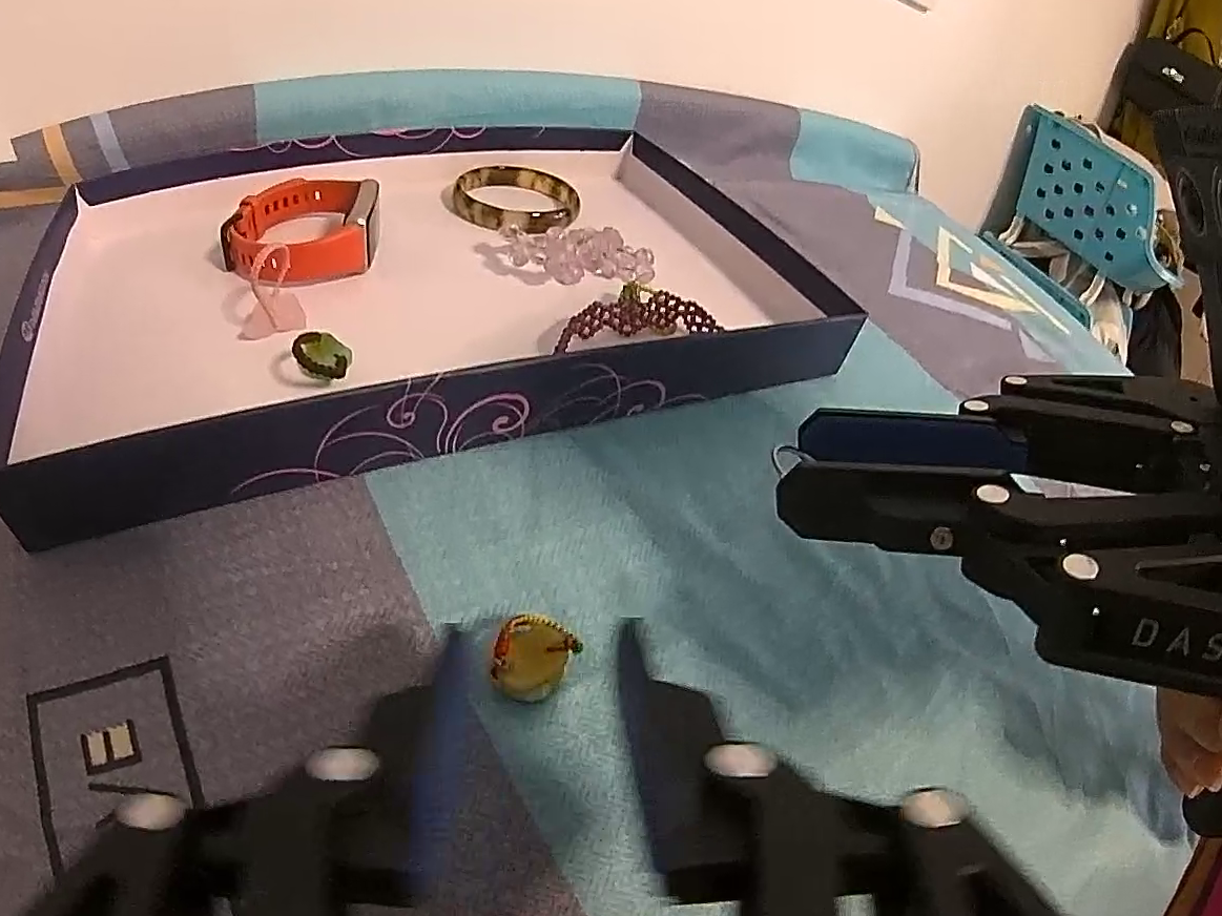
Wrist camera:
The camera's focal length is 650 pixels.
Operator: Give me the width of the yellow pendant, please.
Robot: 17 mm or so.
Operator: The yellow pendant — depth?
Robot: Maybe 134 mm.
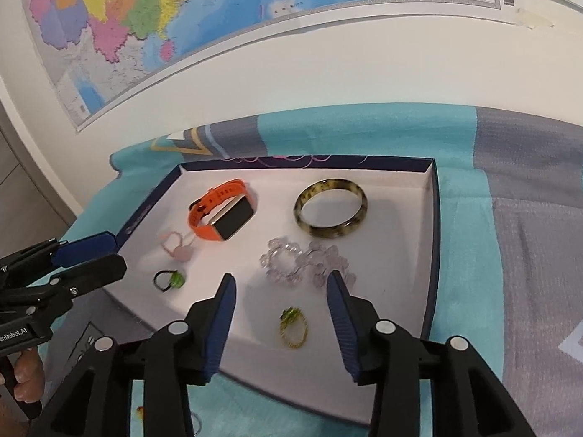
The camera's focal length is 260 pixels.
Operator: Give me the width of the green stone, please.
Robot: 18 mm or so.
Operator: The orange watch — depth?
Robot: Maybe 216 mm.
